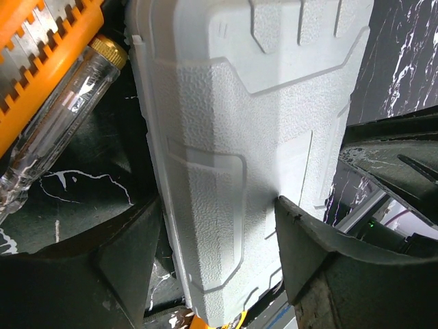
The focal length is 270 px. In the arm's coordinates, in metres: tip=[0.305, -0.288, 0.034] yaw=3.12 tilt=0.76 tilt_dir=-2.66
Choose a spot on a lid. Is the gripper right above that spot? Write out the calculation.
Lid: pixel (233, 123)
Where the gripper would land: (216, 201)
Offset right in the image ≈ -0.012 m, after correcting for the viewing angle (in raw pixels, the point is right of the landing spot)
Offset up in the image ≈ 0.057 m
Image right, in the arm's axes = (cos(yaw), sin(yaw)) = (cos(3.12), sin(3.12)) = (-1.000, 0.022)
Image up, in the arm's axes = (-sin(yaw), cos(yaw)) = (-0.022, -1.000)
Move = offset right · image right + offset up · image up = -0.012 · (-1.000, 0.022) + 0.057 · (-0.022, -1.000) = (0.011, -0.057) m
New position = tip + move = (0.305, -0.288) + (0.011, -0.057) = (0.316, -0.345) m
Length of the move = √(0.011² + (-0.057)²) = 0.058 m
Lined up (within 0.02 m)? 0.058 ≥ 0.02, so no
